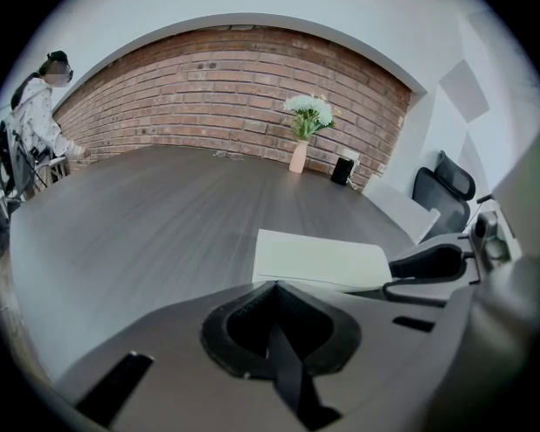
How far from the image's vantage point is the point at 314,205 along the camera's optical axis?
11.57 inches

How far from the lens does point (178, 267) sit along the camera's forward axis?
113mm

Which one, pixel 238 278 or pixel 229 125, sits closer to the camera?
pixel 238 278

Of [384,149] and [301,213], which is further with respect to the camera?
[384,149]

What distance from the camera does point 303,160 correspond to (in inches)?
19.94

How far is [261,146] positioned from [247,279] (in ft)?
2.107

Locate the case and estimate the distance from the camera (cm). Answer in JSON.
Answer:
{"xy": [320, 259], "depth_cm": 12.3}

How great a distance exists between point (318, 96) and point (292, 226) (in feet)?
2.152

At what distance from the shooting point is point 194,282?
0.345 ft

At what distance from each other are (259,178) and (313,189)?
0.166 meters

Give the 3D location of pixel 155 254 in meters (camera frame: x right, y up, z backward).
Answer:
(-0.124, -0.042, -0.116)

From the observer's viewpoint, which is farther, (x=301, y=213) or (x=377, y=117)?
(x=377, y=117)

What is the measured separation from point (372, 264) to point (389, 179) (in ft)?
2.557

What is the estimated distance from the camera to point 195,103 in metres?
0.496

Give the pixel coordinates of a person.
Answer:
(36,112)

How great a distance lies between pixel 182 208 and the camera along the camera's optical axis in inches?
7.43

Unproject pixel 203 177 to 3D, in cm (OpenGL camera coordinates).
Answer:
(-16.6, 9.4, -30.0)

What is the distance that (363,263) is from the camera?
0.125 metres

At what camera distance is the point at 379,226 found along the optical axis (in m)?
0.282
